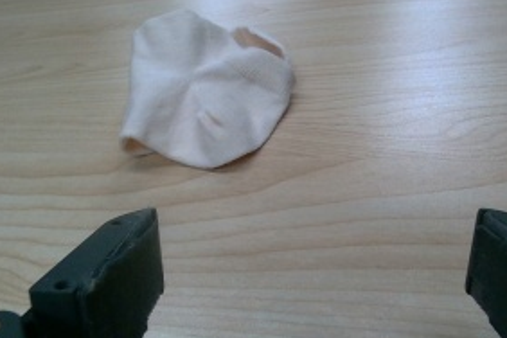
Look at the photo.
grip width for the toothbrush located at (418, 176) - not visible
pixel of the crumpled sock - (204, 88)
